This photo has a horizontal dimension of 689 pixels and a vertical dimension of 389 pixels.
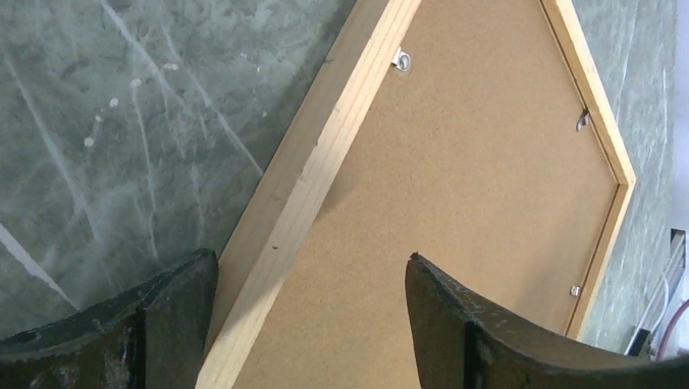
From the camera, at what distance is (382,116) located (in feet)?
0.63

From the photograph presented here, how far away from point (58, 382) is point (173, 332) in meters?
0.04

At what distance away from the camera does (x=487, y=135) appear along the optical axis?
253 millimetres

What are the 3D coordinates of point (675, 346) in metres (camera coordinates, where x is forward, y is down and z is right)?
(0.738, 0.254, 0.550)

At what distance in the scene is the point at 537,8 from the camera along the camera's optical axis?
26.8 centimetres

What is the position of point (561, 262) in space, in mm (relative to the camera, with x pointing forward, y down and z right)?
(362, 55, 176)

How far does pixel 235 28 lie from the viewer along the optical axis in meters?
0.15

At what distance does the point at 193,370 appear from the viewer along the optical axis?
0.394 feet

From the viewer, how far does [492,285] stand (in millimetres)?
285

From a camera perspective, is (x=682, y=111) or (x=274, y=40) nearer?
(x=274, y=40)

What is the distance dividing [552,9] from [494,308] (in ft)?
0.79

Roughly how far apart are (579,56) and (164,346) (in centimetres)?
31.3

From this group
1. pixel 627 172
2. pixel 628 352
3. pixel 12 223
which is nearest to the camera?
pixel 12 223

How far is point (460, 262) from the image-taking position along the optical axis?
254 millimetres

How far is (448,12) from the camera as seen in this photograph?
210 millimetres

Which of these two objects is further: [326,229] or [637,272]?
[637,272]

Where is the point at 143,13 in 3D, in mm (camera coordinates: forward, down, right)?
(126, -52, -58)

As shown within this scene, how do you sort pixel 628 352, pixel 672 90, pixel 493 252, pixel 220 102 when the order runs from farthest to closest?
pixel 628 352
pixel 672 90
pixel 493 252
pixel 220 102

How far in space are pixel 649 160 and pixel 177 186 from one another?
54.1 centimetres

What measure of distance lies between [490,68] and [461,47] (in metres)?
0.03

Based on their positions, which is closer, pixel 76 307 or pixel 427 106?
pixel 76 307

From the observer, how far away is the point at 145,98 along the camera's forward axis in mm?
129

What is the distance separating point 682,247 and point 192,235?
2.630 feet
